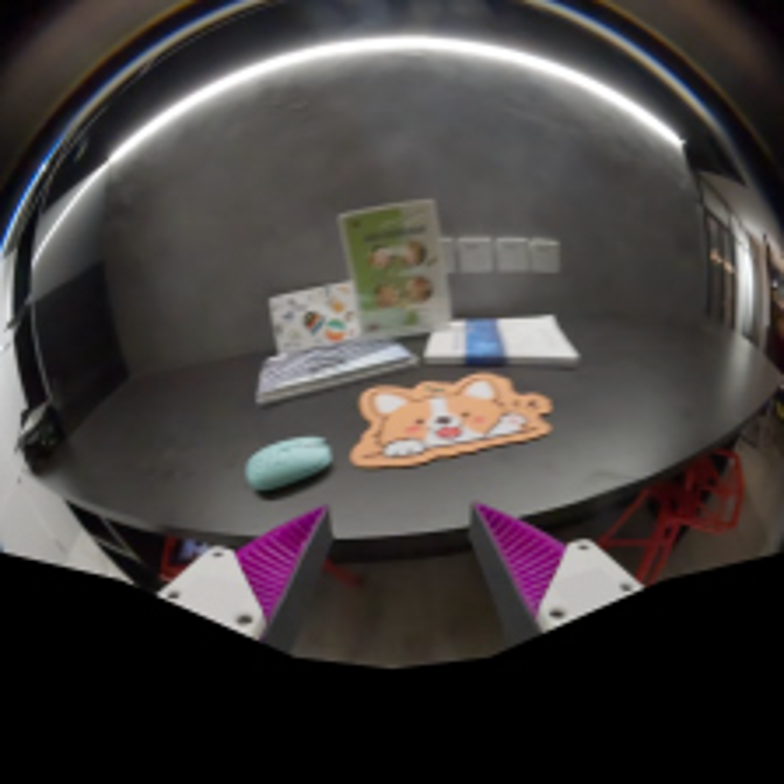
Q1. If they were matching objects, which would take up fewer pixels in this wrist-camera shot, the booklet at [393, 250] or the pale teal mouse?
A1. the booklet

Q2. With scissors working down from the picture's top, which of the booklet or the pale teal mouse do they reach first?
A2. the booklet

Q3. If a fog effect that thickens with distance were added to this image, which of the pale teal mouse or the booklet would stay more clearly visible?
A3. the pale teal mouse

